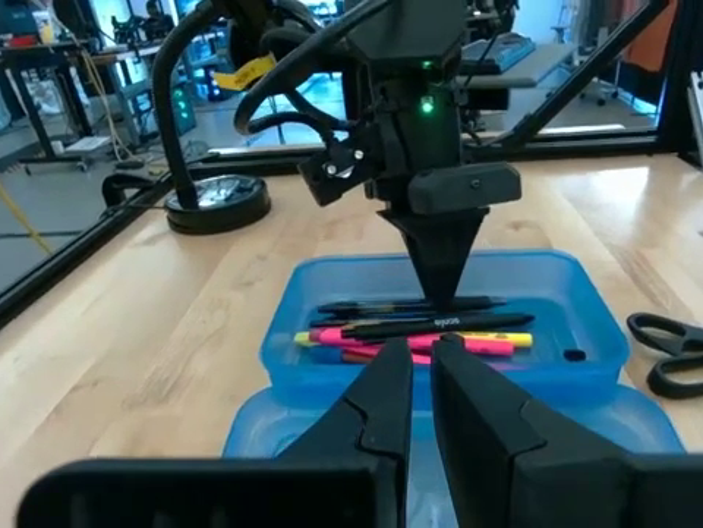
camera to the spot at pixel (588,291) distance pls
Measure in inches. Answer in a sentence. -> The estimated depth of the spot at pixel (588,291) from the camera is 12.5 in.
What is the distance between the camera and the spot at pixel (125,402)? Measure in inches. Answer in a sentence. -> From where the picture was taken, the spot at pixel (125,402) is about 12.7 in away.
Distance between the spot at pixel (217,229) and the spot at pixel (125,402) please
Measure in inches. Answer in a sentence. -> The real-world distance between the spot at pixel (217,229) and the spot at pixel (125,402) is approximately 10.4 in.
What distance separates the spot at pixel (46,148) from the spot at pixel (412,116)? Measure in inches. Answer in a sentence. -> The vector from the spot at pixel (46,148) to the spot at pixel (412,116) has a length of 165.8 in.
Who is nearer to the camera, the spot at pixel (481,323) or the spot at pixel (412,116)? Answer in a sentence. -> Between the spot at pixel (481,323) and the spot at pixel (412,116), the one closer to the camera is the spot at pixel (412,116).
Please tell me the depth of the spot at pixel (179,197) as seen from the camera. Measure in inches. Answer in a sentence. -> The range from the camera to the spot at pixel (179,197) is 22.5 in.
camera to the spot at pixel (217,229) distance pls
Measure in inches. Answer in a sentence. -> The camera is separated from the spot at pixel (217,229) by 21.7 in.
